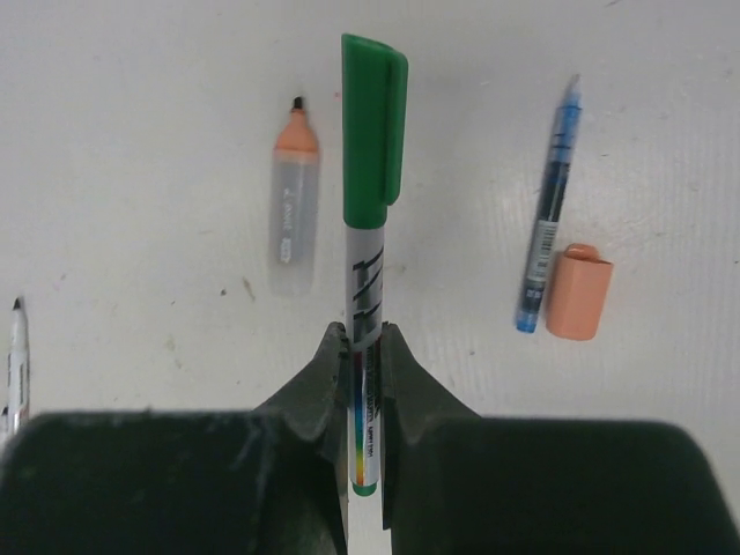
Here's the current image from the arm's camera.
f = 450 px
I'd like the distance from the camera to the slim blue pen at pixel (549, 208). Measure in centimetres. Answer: 21.3
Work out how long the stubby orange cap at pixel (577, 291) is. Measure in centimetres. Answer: 4.7
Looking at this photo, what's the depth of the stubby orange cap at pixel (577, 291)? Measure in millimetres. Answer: 212
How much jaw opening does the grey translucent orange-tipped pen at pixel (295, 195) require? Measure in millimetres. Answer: 24
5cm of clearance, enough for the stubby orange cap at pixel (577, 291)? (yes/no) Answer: Yes.
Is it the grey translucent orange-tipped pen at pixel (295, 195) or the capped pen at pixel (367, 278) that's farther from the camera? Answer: grey translucent orange-tipped pen
